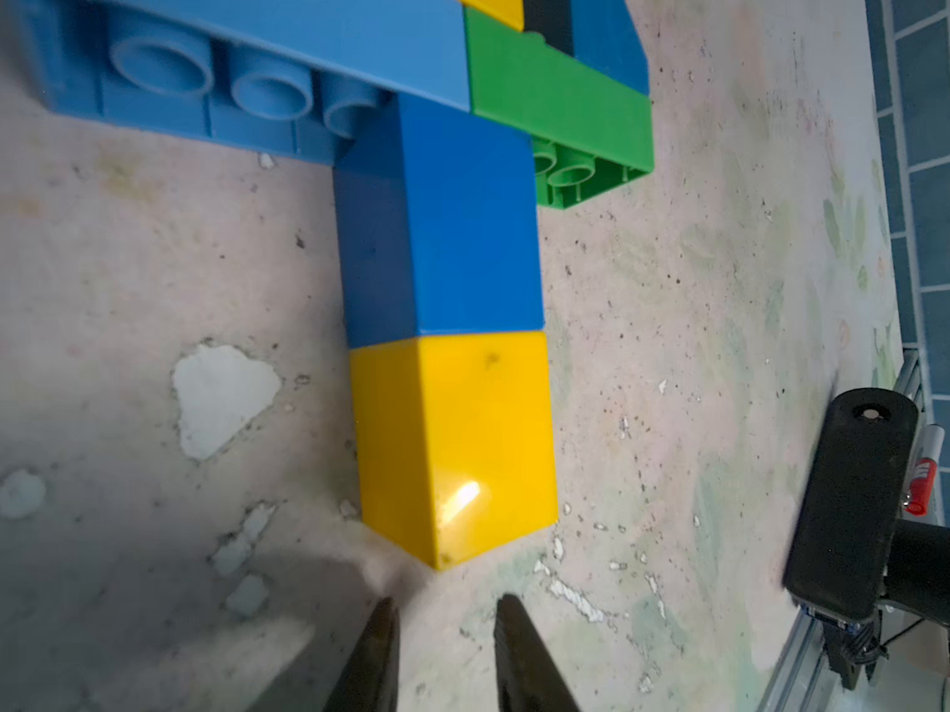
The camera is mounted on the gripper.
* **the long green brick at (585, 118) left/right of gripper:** right
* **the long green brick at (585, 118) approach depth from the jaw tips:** 1.9 inches
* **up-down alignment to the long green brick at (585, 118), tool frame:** up: 3.6 inches
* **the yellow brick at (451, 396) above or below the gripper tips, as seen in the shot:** above
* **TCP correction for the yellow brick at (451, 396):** right: 0.0 inches, up: 1.9 inches
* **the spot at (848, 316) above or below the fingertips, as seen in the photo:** above
